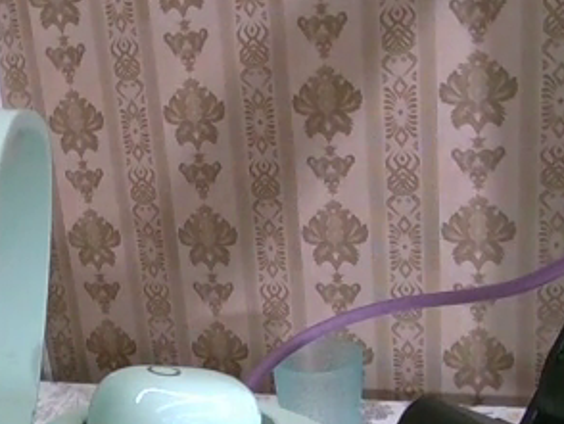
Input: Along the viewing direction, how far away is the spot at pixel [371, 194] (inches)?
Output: 30.3 inches
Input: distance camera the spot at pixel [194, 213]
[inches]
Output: 32.4 inches
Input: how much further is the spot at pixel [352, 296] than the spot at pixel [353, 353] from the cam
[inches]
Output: 5.9 inches
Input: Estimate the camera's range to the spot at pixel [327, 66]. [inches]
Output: 29.7 inches
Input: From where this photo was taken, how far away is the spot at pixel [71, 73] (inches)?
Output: 32.2 inches
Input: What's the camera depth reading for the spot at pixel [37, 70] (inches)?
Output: 32.6 inches
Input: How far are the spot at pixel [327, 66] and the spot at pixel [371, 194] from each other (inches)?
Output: 5.3 inches
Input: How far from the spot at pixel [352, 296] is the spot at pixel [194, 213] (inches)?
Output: 7.6 inches
